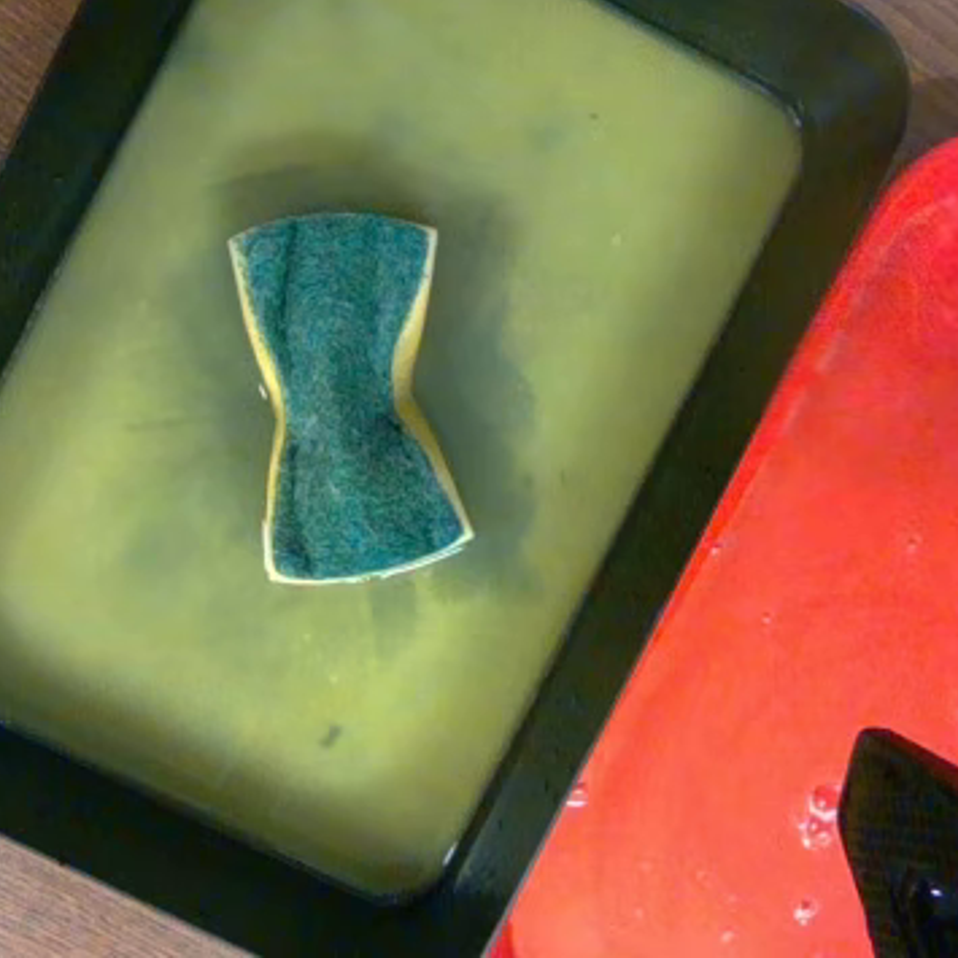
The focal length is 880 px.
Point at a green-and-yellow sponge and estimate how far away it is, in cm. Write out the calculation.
Position in the image: (341, 400)
Opposite edges: (330, 214), (369, 576)
Apparent span = √((369 − 330)² + (576 − 214)²) = 364 px
Actual span ≈ 9.0 cm
Distance = focal length × actual span / apparent span = 880 × 9.0 / 364 = 21.8 cm
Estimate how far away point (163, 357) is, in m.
0.241
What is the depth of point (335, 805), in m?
0.248
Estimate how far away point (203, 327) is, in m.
0.241
